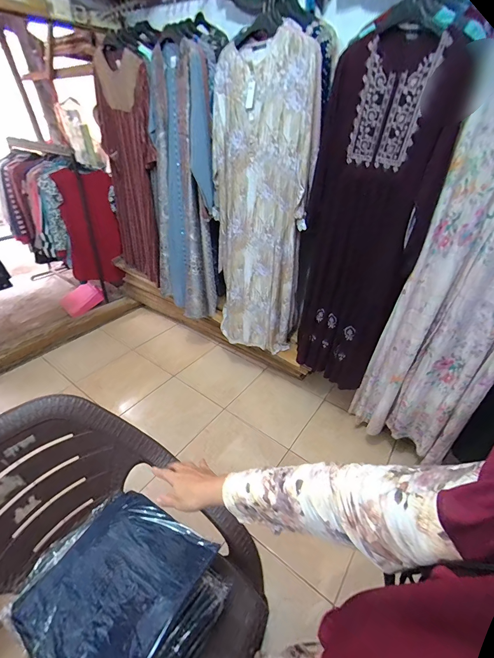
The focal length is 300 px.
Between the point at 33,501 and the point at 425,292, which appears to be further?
the point at 425,292

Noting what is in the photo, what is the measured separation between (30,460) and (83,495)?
170 mm

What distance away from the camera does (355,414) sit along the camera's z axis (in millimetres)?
1549

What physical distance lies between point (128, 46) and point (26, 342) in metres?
1.66

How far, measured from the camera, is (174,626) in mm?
595

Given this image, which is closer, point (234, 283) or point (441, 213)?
point (441, 213)

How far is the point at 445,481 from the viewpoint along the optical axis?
0.891 ft

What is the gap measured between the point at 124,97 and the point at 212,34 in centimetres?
53.0

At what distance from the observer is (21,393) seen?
1.71 meters

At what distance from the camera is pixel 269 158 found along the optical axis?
1156 mm

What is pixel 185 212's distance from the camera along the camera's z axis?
1.49 meters

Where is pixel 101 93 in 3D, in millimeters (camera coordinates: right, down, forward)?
(-755, -1223, 1560)

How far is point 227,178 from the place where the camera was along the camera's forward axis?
1314mm

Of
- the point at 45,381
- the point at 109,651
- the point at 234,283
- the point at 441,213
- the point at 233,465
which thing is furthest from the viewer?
the point at 45,381

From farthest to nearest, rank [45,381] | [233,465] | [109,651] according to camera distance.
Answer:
[45,381] → [233,465] → [109,651]

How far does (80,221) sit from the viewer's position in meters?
2.09

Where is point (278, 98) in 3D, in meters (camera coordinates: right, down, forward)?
(0.107, -0.799, 1.039)

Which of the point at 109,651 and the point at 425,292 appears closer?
the point at 109,651

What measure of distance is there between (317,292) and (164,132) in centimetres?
104.1

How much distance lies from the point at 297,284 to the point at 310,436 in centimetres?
77.8

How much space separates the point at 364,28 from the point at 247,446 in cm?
157.0

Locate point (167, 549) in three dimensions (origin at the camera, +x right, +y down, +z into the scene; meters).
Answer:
(-0.190, 0.527, 0.717)

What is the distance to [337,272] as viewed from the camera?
125.9 centimetres
